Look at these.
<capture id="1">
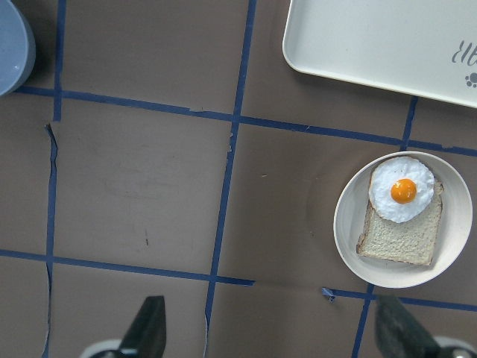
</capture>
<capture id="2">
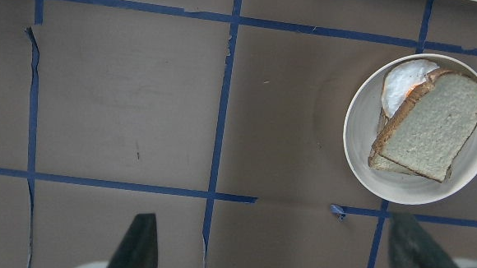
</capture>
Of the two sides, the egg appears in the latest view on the right.
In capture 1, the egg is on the right.
